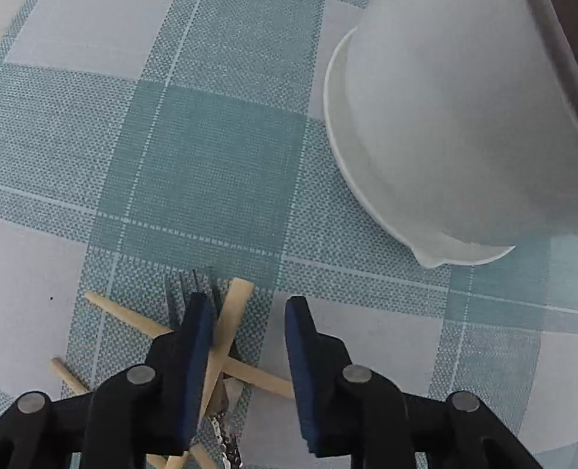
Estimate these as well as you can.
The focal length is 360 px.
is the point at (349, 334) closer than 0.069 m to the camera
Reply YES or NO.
NO
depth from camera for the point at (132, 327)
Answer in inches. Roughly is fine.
About 5 in from the camera.
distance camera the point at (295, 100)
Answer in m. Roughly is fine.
It's roughly 0.14 m from the lens.
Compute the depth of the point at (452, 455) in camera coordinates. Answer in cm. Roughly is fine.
Looks like 6 cm.
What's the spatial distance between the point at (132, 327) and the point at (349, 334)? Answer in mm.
It's about 81 mm.
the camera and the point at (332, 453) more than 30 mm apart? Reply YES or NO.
YES
